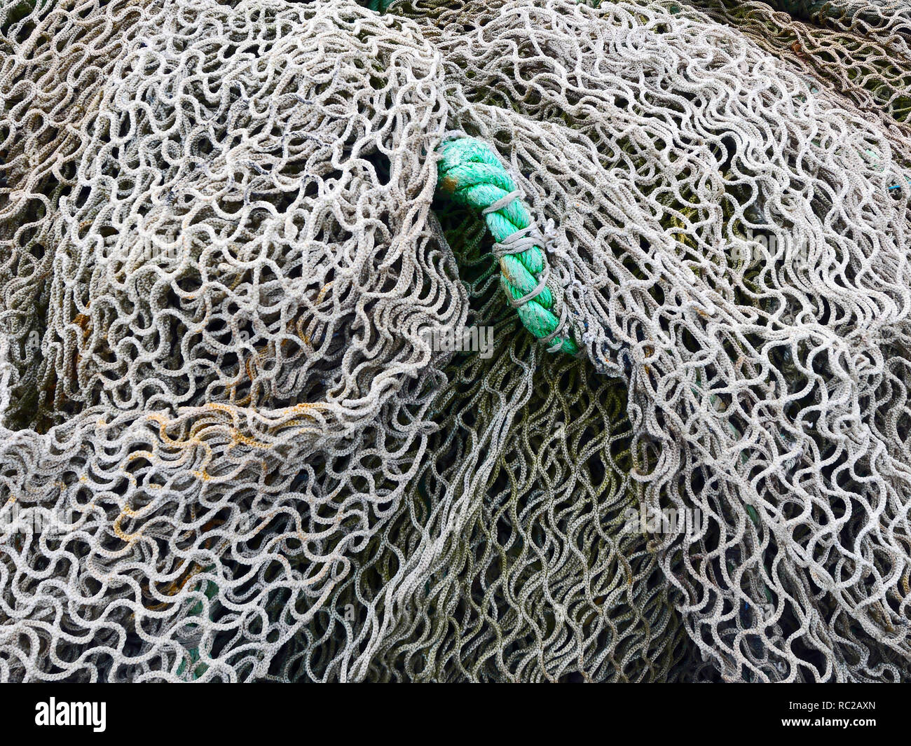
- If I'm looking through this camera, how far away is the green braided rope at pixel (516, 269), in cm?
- 77.3 cm or so.
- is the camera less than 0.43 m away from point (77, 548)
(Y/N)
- N
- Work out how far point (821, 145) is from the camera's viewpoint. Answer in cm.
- Close to 85.5 cm.
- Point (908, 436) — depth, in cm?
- Point (908, 436) sits about 79.2 cm away.
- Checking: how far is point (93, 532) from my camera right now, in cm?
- The camera is 73.2 cm from point (93, 532).
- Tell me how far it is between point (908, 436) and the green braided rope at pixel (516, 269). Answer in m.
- Just about 0.293 m.
